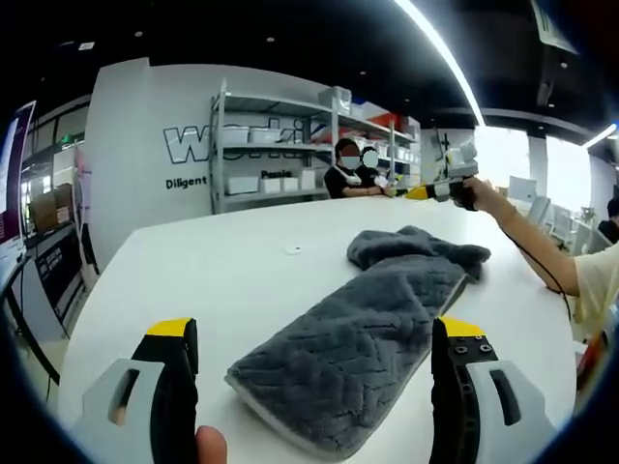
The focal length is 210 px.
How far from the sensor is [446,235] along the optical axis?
1.806 ft

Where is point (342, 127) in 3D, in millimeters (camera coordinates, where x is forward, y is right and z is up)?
(3292, 530, 1867)

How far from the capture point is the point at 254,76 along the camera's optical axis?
224.2 cm

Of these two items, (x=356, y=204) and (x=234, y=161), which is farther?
(x=234, y=161)

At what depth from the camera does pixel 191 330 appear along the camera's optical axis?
0.297ft

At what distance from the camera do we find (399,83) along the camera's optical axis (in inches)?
111.63

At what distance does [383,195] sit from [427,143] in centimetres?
488.5

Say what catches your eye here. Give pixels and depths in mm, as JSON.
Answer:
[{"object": "white tabletop", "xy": [222, 280], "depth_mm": 320}]

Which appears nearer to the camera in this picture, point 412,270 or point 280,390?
point 280,390

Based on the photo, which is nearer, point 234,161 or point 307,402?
point 307,402

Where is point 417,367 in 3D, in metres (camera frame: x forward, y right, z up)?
(0.146, 0.100, -0.131)

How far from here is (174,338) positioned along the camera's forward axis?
0.074m

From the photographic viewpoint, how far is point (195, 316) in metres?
0.222

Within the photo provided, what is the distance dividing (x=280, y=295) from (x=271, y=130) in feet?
8.190

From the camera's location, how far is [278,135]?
2406 mm

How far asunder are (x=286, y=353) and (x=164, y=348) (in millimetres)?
99

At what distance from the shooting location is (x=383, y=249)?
332mm

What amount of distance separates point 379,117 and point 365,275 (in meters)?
4.836
